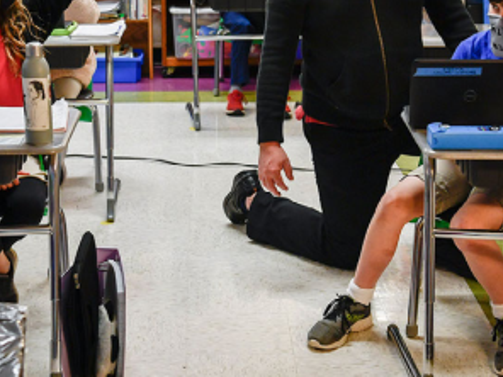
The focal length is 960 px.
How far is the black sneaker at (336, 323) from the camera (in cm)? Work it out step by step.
Edges: (307, 344), (370, 305)
Actual span across the line of sight ~ 21.5 cm
Span in the image = sqrt((370 - 307)**2 + (344 - 305)**2) = 74 px
Distance = focal length * actual span / span in the image = 960 * 21.5 / 74 = 278.9 cm
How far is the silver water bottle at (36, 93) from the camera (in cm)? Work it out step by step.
Edges: (33, 41), (40, 146)
Actual span across the line of sight ~ 24.9 cm
Span in the image = sqrt((40 - 33)**2 + (146 - 41)**2) = 105 px
Distance = focal length * actual span / span in the image = 960 * 24.9 / 105 = 227.7 cm
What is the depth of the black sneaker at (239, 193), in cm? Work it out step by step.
Edges: (254, 169), (230, 221)
Actual span across the line of sight ~ 21.8 cm
Span in the image = sqrt((254 - 230)**2 + (221 - 169)**2) = 57 px
Distance = focal length * actual span / span in the image = 960 * 21.8 / 57 = 367.2 cm
